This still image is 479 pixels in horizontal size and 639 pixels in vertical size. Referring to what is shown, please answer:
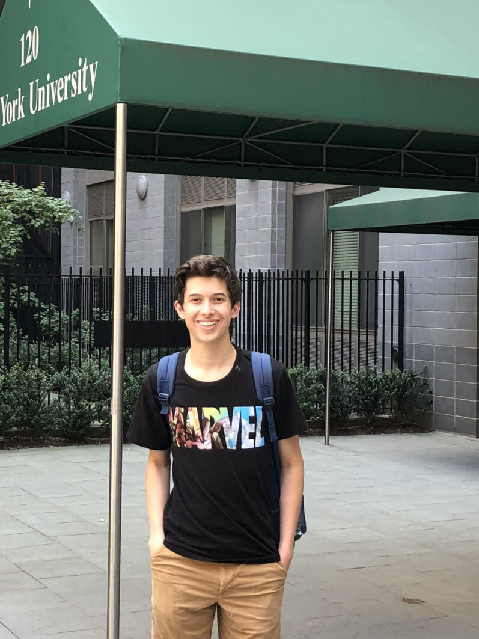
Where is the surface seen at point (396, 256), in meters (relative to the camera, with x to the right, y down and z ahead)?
(2.16, -0.86, 15.51)

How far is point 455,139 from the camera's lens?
691cm

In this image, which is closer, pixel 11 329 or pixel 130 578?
pixel 130 578

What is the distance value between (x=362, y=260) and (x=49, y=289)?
4.68 meters

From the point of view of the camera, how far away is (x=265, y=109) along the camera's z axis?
4.62 m

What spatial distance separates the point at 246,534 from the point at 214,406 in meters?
0.39

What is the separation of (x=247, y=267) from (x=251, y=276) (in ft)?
9.23

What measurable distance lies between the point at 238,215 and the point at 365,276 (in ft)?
13.1

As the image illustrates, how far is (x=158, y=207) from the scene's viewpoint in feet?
71.8

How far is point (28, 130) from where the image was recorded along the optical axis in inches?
218

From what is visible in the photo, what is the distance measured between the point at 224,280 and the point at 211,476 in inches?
22.9

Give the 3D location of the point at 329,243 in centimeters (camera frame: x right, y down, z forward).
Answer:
(109, -93, 1364)

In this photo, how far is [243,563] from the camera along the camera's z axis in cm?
324

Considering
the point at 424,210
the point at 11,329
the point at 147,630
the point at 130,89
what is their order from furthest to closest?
the point at 11,329 > the point at 424,210 > the point at 147,630 > the point at 130,89

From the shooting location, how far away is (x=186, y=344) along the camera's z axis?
14.9m

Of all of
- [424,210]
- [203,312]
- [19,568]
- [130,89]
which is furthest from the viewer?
[424,210]

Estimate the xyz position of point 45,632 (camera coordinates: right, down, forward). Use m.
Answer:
(-1.04, 1.68, 5.84)

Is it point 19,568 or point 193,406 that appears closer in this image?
point 193,406

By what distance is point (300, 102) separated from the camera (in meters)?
4.67

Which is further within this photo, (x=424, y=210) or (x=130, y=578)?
(x=424, y=210)

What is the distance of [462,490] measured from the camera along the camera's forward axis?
34.3 ft

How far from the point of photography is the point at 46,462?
1186 centimetres

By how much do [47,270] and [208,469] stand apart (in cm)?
2408
